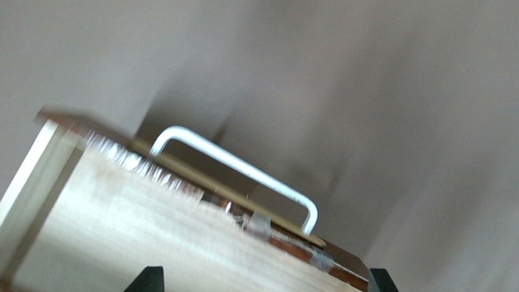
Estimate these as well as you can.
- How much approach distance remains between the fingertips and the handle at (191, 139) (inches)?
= 8.2
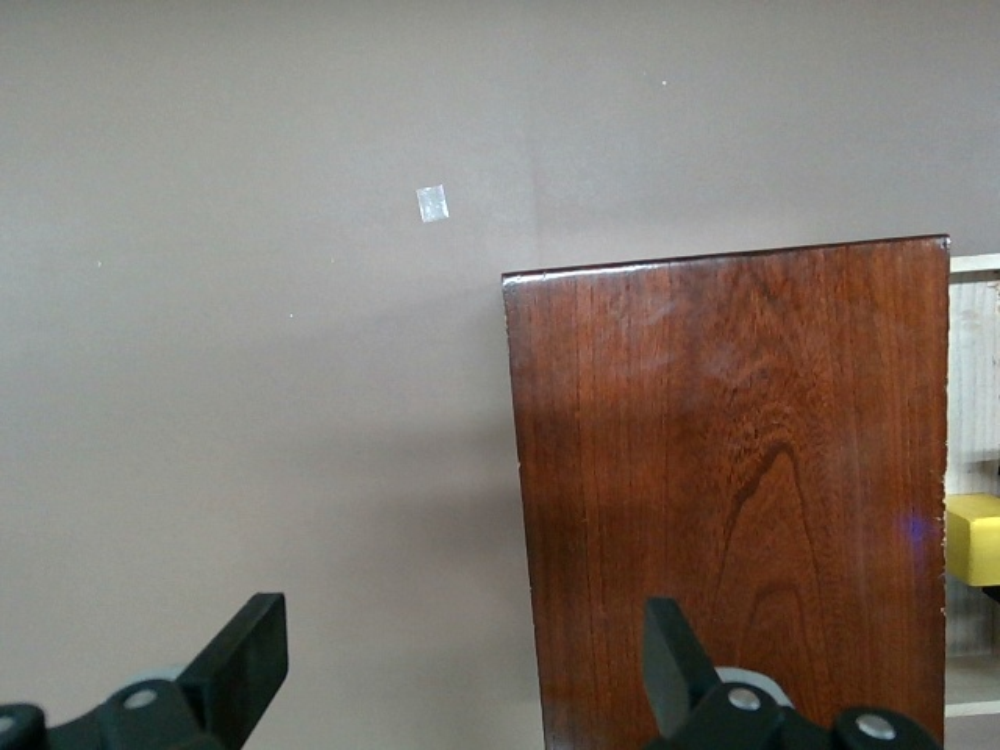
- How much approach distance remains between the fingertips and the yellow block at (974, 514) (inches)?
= 10.1
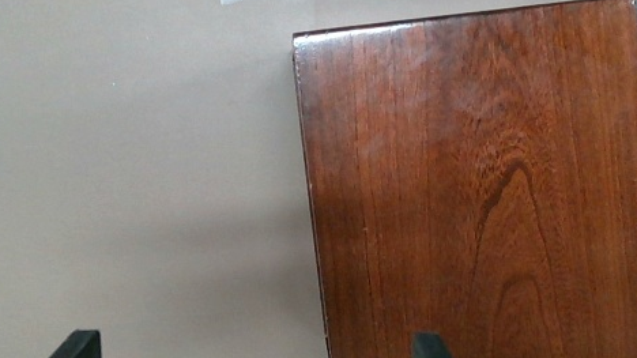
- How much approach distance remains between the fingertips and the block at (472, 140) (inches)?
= 9.2
